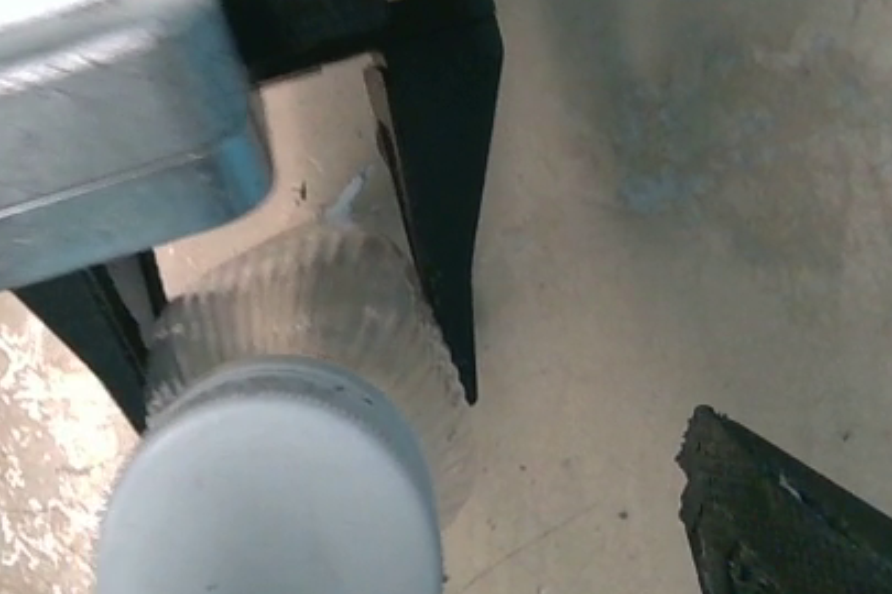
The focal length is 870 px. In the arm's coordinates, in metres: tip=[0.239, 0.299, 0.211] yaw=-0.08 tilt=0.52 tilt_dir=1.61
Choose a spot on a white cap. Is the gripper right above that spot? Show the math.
White cap: pixel (269, 564)
Spot straight below the gripper: (330, 467)
Offset right in the picture ~ -0.006 m
Offset up in the picture ~ -0.010 m
Picture right, in the arm's axes = (cos(yaw), sin(yaw)) = (cos(-0.08), sin(-0.08)) = (0.997, -0.080)
Picture up, in the arm's axes = (-sin(yaw), cos(yaw)) = (0.080, 0.997)
Move = offset right * picture right + offset up * picture up = -0.006 * (0.997, -0.080) + (-0.010) * (0.080, 0.997) = (-0.007, -0.009) m
New position = tip + move = (0.239, 0.299) + (-0.007, -0.009) = (0.232, 0.290) m
Distance to move = sqrt((-0.007)**2 + (-0.009)**2) = 0.011 m
Lined up (within 0.02 m)? 0.011 < 0.02, so yes
